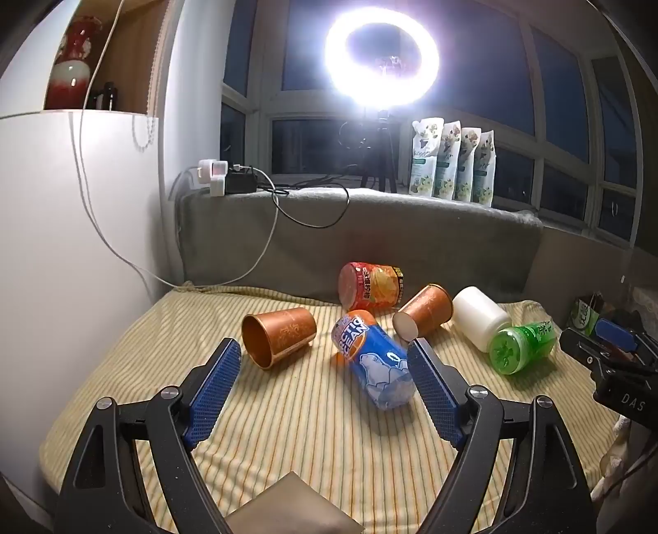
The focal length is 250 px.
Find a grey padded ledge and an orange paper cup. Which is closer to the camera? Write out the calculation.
Grey padded ledge: at (455, 245), depth ≈ 46.7 cm
Orange paper cup: at (272, 334), depth ≈ 28.6 cm
Compare the depths: 28.6 < 46.7
Answer: orange paper cup
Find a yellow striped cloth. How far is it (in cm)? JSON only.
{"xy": [302, 416], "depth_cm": 24.1}
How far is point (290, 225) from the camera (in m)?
0.466
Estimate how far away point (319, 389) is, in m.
0.280
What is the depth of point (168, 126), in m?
0.425
